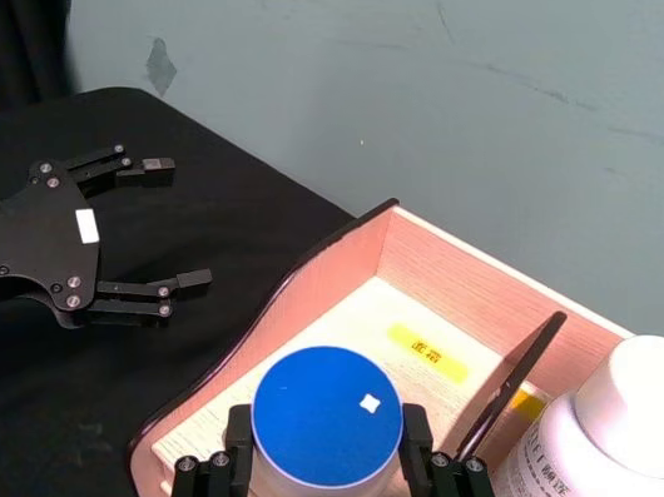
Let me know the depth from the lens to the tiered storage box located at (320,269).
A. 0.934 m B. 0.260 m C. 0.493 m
B. 0.260 m
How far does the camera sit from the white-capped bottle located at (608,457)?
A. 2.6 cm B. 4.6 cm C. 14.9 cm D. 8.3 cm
C. 14.9 cm
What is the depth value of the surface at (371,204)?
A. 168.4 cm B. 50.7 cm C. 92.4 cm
B. 50.7 cm
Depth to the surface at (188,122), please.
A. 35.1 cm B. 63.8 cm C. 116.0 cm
B. 63.8 cm
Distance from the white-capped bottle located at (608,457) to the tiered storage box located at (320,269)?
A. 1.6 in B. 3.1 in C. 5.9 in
C. 5.9 in
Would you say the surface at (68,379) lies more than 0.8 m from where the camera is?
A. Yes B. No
B. No
